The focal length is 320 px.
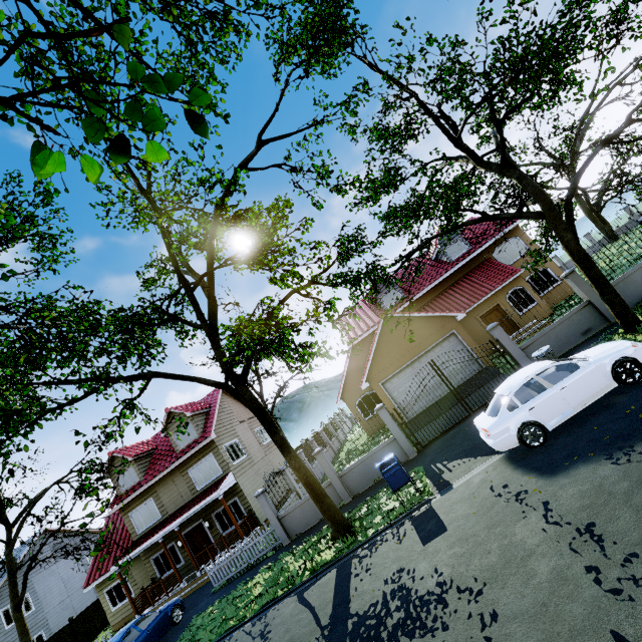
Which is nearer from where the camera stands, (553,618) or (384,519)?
(553,618)

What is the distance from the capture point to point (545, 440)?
317 inches

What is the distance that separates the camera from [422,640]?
5.18m

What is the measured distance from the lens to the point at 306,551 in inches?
466

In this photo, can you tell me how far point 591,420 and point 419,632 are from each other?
600 cm

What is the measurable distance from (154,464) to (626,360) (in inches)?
953

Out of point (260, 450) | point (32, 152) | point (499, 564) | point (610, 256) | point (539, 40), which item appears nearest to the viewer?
point (32, 152)

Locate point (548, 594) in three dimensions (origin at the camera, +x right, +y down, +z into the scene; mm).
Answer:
(3196, 3845, 4516)

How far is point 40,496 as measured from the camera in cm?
2291

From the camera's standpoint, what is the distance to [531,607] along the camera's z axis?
450 centimetres

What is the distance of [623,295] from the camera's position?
1271cm

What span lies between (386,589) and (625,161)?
1770 inches

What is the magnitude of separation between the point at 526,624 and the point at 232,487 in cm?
1816

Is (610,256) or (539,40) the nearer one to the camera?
(539,40)

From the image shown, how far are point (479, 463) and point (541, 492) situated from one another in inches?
116

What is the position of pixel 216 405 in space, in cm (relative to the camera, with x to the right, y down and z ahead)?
(-728, 589, 2230)

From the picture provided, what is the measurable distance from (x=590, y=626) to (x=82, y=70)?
44.4ft

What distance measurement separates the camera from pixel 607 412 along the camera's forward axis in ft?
24.6

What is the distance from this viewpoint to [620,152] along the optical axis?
31953 millimetres

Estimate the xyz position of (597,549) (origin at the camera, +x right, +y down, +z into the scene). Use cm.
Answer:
(400, 330, 464)

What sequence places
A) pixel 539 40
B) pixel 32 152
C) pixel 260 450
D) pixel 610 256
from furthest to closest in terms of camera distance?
pixel 610 256 → pixel 260 450 → pixel 539 40 → pixel 32 152

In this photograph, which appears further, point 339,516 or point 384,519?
point 339,516

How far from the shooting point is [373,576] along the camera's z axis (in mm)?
7723
